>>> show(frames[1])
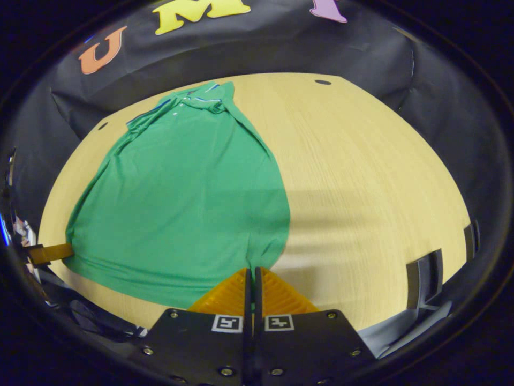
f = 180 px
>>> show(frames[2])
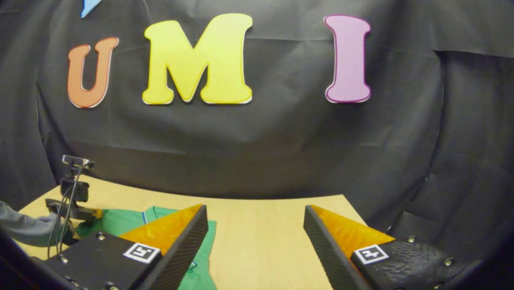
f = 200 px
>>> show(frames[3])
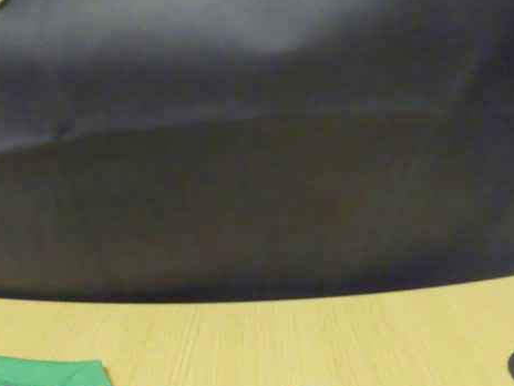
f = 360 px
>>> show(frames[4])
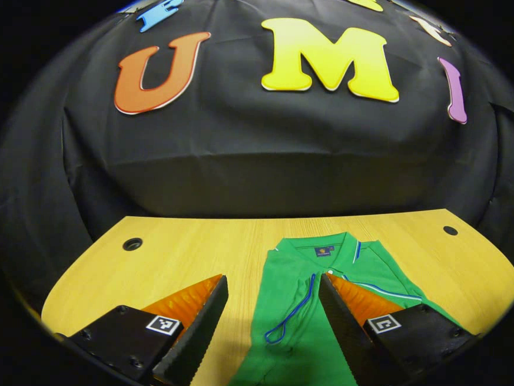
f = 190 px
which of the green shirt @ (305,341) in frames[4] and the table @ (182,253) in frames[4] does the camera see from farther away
The table.
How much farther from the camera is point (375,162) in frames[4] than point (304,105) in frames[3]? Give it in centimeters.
11.2 cm.
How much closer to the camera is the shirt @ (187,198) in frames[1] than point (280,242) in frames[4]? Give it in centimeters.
14.7 cm.
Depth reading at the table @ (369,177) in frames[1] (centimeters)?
19.8 cm.
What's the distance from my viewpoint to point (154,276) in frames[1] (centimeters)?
14.3 cm.
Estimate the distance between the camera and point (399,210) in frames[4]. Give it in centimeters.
42.8 cm.
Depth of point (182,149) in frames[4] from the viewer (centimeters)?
40.7 cm.
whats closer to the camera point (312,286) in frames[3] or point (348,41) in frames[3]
Point (348,41) in frames[3].
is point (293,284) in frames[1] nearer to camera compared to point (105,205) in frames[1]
Yep.
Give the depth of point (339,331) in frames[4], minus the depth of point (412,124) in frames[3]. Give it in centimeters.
-20.0 cm.
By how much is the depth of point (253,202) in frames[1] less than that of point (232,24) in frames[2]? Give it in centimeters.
30.0 cm.
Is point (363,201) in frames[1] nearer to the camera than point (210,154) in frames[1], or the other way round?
Point (363,201) in frames[1].
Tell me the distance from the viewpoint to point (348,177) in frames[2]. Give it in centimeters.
63.4 cm.
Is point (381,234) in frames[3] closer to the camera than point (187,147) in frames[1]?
Nope.
